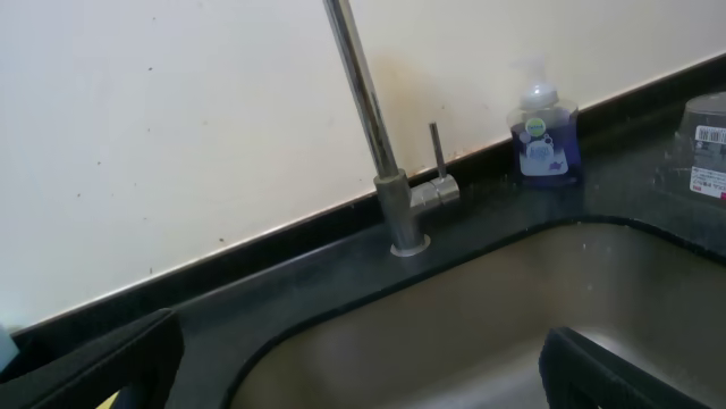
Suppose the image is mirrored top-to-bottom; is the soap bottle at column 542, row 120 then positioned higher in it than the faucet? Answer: no
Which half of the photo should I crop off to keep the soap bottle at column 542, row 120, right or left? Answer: left
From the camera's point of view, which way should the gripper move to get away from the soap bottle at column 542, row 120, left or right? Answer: left
